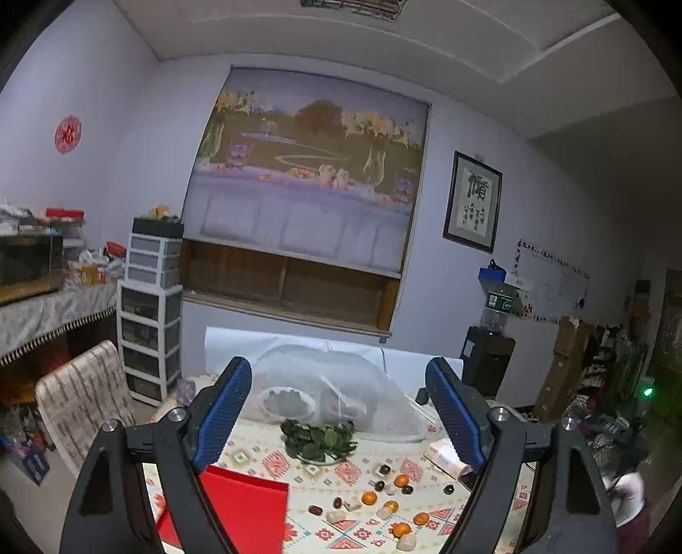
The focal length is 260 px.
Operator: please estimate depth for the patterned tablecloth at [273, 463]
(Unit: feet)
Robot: 1.8
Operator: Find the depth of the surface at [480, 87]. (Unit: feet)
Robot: 4.4
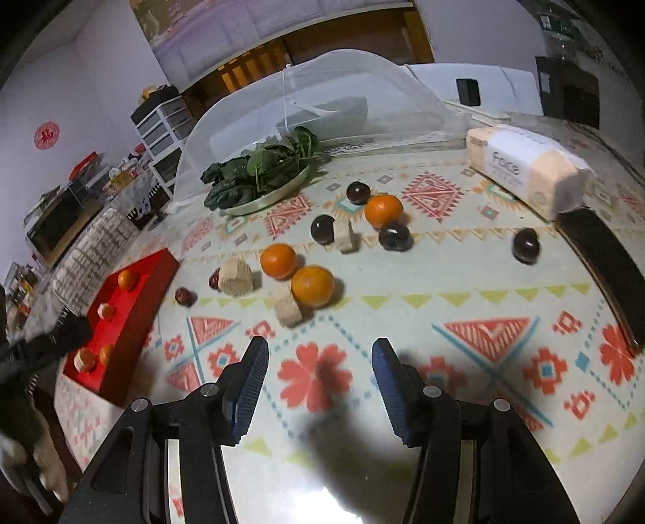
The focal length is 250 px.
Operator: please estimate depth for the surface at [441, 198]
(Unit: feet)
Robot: 0.8
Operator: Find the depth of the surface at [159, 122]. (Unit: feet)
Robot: 3.6
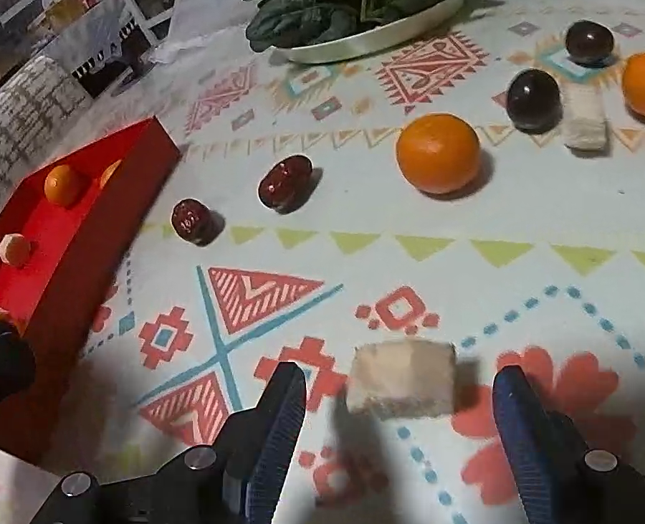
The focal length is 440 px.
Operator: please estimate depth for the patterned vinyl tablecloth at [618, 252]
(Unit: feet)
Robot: 0.4
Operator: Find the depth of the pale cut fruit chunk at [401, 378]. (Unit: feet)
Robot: 0.4
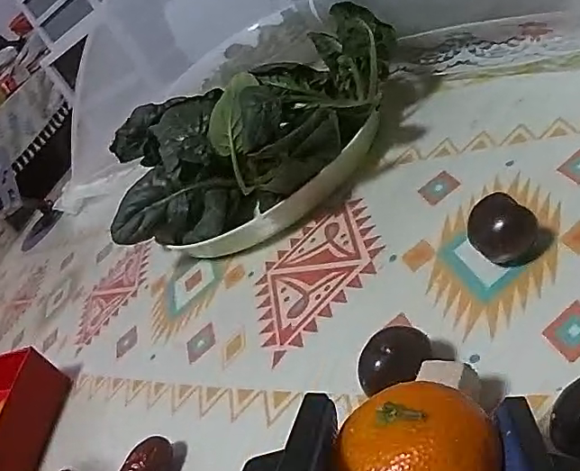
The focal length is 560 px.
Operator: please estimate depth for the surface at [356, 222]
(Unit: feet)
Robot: 0.9
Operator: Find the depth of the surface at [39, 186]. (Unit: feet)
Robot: 5.3
